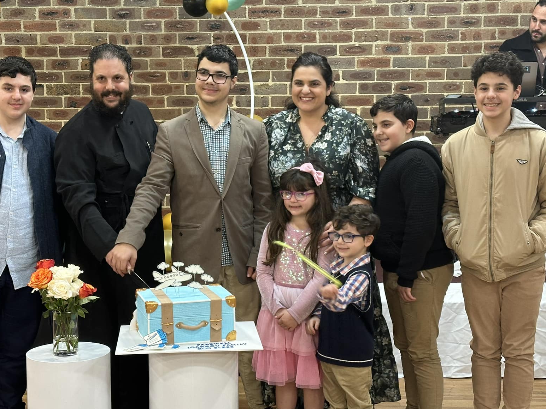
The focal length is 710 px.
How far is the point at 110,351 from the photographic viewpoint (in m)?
2.65

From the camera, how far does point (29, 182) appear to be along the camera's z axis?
9.49 ft

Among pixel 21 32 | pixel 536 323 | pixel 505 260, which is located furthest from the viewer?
pixel 21 32

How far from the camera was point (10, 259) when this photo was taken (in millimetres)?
2840

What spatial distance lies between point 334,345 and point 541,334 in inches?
66.2

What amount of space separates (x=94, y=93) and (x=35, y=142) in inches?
12.8

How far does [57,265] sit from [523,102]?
125 inches

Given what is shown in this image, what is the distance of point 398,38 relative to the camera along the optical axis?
5.31 m

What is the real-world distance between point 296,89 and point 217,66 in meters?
0.34

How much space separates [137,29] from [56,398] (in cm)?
351

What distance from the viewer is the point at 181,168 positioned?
2883 mm

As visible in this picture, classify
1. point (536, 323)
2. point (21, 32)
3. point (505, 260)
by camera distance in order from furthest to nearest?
point (21, 32)
point (536, 323)
point (505, 260)

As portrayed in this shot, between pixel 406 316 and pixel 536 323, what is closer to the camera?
pixel 406 316

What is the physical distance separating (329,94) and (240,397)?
164 cm

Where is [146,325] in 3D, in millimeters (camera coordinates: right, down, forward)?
(-429, 410, 2377)

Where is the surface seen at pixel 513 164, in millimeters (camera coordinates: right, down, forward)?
(907, -152, 2728)

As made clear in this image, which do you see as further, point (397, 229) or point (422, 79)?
point (422, 79)

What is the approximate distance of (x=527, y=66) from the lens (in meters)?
4.44

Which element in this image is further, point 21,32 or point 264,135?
point 21,32

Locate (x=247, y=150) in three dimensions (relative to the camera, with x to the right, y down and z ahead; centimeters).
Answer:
(-11, -22, 293)

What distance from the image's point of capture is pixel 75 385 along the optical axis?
2.37m

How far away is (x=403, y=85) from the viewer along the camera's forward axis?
17.6ft

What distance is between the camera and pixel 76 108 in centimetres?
530
